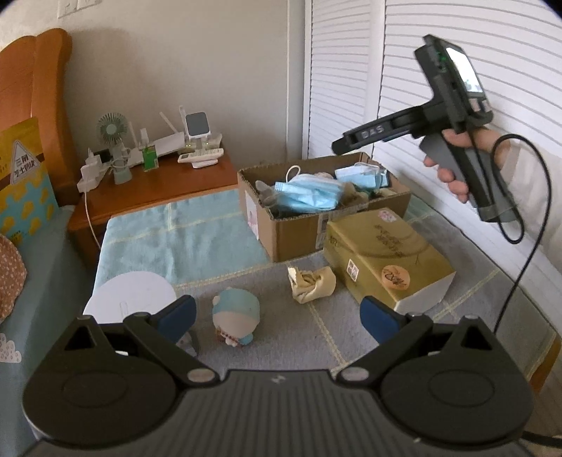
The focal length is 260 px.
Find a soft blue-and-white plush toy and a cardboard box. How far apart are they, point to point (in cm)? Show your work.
Soft blue-and-white plush toy: at (235, 307), depth ≈ 22.6 cm
Cardboard box: at (373, 251), depth ≈ 25.3 cm
Difference across the image ≈ 14.3 cm
Depth difference = 25.3 − 22.6 = 2.7 cm
Total distance = √(difference across the image² + depth difference²) = √(14.3² + 2.7²) = 14.6 cm
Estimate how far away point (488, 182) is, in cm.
17.5
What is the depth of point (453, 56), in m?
0.146
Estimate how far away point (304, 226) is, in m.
0.301
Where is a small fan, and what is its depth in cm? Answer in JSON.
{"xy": [112, 126], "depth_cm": 57.2}
